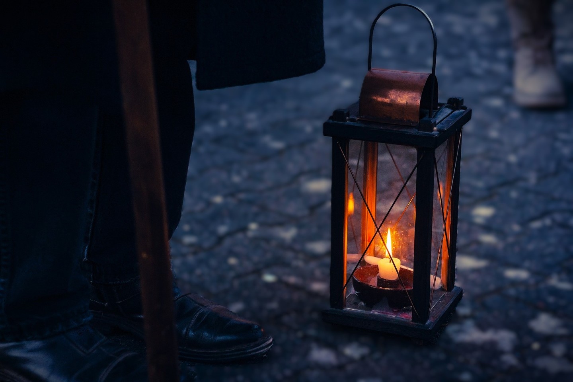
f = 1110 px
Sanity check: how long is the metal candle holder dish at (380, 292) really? About 0.09 m
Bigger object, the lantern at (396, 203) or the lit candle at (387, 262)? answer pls The lantern
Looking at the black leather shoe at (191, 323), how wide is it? About 0.10 m
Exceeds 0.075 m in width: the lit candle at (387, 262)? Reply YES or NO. NO
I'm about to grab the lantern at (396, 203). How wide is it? About 0.18 m
